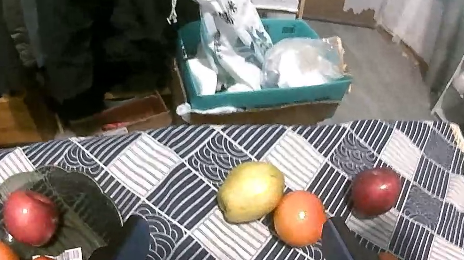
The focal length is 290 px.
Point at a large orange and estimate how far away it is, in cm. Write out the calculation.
Position in the image: (299, 219)
Endpoints: (272, 224), (325, 212)
Size in pixels = √((325 − 272)² + (224 − 212)²) = 54 px
Actual size ≈ 6.2 cm
Depth = focal length × actual size ÷ size in pixels = 290 × 6.2 ÷ 54 = 33.3 cm
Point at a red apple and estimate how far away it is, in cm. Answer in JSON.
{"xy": [30, 219], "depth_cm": 25.1}
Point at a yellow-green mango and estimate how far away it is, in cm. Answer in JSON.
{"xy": [251, 191], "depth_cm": 30.6}
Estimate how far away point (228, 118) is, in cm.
56.5
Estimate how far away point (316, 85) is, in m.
0.56
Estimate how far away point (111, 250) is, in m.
0.09
